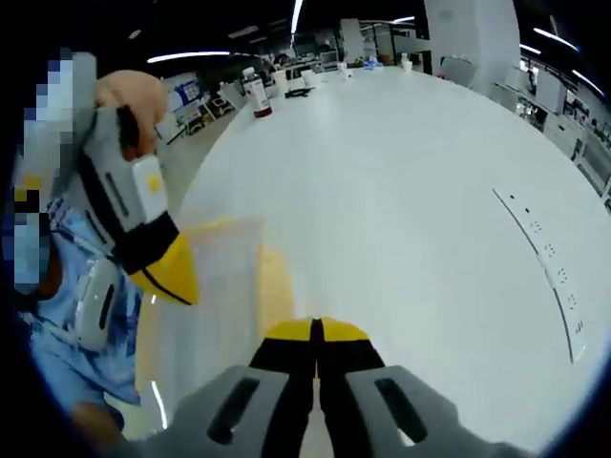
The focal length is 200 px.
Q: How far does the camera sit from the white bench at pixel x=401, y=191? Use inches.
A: 9.7 inches
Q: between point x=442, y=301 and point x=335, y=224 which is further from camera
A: point x=335, y=224
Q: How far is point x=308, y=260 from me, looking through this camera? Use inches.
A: 8.3 inches
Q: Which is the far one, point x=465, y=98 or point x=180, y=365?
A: point x=465, y=98
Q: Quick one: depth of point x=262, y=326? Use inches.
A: 6.9 inches
